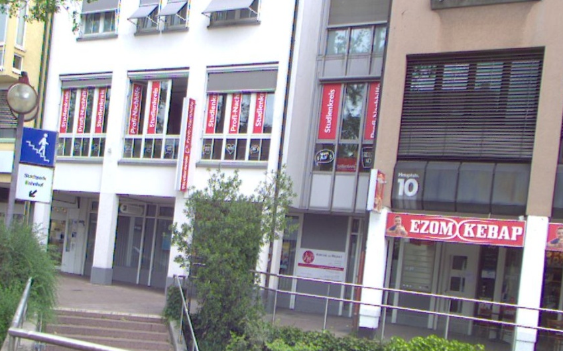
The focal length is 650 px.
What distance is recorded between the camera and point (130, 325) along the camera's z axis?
14.3 meters

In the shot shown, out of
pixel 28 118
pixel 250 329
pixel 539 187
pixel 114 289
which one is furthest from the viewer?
pixel 114 289

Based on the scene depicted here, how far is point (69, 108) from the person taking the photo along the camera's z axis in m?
23.6

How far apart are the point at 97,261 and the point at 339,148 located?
8871 mm

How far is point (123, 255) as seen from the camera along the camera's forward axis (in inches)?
990

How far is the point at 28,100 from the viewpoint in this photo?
1106 centimetres

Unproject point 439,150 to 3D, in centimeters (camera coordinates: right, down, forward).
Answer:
(350, -50, 1529)

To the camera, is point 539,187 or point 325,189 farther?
point 325,189

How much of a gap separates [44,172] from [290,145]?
26.2 feet

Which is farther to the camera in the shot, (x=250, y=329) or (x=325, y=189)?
(x=325, y=189)

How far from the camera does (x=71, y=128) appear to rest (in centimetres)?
2486

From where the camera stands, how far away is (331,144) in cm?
2030

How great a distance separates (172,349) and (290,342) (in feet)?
8.98

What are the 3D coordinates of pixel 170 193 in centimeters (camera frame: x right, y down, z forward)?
(-359, 55, 2104)

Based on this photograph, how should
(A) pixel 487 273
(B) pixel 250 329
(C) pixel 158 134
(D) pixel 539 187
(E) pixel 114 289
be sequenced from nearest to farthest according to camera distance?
(B) pixel 250 329 < (D) pixel 539 187 < (A) pixel 487 273 < (E) pixel 114 289 < (C) pixel 158 134

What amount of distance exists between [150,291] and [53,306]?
14162 millimetres

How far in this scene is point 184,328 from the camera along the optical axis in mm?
14853

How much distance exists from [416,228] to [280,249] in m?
5.32

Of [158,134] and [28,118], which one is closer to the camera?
[28,118]

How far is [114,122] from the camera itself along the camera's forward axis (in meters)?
22.3

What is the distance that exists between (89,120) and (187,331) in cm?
1307

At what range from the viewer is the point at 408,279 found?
19829mm

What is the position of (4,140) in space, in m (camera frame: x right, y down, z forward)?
(-10.65, -1.34, 24.66)
